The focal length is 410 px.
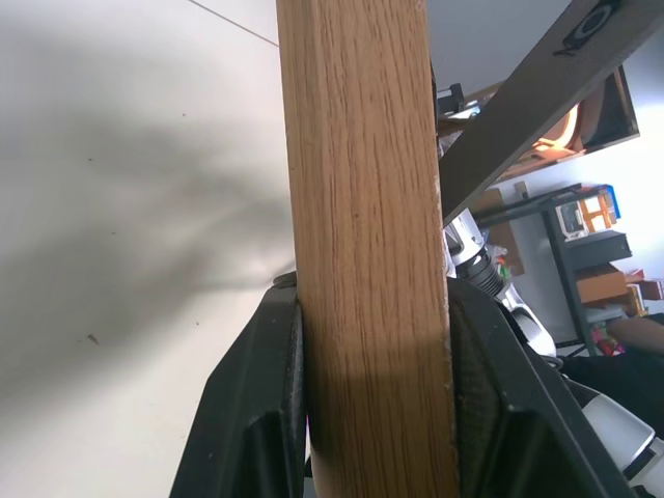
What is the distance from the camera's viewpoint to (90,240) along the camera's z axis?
0.616 ft

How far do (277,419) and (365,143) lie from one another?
1.96 inches

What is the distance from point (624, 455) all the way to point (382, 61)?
0.34 metres

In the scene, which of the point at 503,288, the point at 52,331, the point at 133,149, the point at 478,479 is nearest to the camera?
the point at 478,479

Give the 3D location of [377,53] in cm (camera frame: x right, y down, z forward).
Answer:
(0.9, -3.8, 7.8)

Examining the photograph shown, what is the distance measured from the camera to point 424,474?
0.07 m

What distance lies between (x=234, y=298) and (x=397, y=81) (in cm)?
21.5

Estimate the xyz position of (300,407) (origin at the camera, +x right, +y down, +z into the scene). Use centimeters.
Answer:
(-0.6, 2.7, 7.2)

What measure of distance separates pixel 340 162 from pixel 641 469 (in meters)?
0.35

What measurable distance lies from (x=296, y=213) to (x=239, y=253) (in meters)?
0.21

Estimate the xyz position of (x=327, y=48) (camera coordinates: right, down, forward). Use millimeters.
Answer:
(-1, -40, 79)

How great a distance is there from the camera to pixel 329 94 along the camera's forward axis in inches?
3.07

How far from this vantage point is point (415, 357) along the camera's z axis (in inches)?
2.82

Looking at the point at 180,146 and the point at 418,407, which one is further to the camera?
the point at 180,146

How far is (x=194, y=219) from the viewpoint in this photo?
25.5 centimetres

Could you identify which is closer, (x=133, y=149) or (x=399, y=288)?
(x=399, y=288)

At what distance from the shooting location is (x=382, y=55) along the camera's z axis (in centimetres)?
7.8

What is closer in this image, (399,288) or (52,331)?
(399,288)

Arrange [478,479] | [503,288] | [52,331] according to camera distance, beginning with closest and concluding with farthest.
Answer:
[478,479] < [52,331] < [503,288]

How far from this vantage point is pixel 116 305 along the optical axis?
0.19 meters

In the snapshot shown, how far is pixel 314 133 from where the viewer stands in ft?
0.26

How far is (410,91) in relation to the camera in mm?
77
